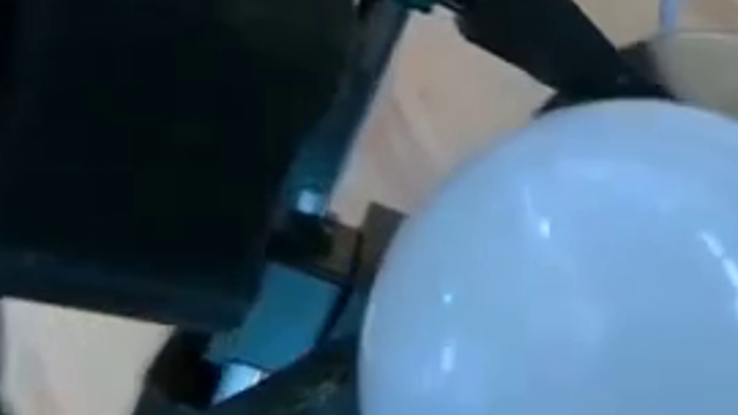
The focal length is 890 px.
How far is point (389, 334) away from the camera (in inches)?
3.78

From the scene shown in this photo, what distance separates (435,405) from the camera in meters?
0.09

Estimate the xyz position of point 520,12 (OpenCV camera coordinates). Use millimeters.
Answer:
(27, -35, 161)

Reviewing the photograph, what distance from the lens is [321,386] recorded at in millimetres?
90

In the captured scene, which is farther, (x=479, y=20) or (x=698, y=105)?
(x=698, y=105)

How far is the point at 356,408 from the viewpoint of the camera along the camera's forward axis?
0.10 metres

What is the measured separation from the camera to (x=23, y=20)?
106mm

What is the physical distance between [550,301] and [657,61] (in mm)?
143

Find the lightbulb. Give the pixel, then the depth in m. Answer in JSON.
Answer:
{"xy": [624, 364], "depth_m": 0.085}

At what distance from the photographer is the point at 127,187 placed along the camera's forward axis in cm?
10.9

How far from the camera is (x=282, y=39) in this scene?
10.8cm

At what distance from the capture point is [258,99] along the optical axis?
0.357 feet

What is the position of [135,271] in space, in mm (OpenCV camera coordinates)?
(-26, 8, 112)

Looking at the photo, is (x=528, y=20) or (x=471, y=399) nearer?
(x=471, y=399)

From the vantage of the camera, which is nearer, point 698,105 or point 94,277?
point 94,277

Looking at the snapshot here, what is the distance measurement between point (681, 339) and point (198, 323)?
61 mm

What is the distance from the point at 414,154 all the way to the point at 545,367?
0.22 meters

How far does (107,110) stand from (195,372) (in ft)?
0.27
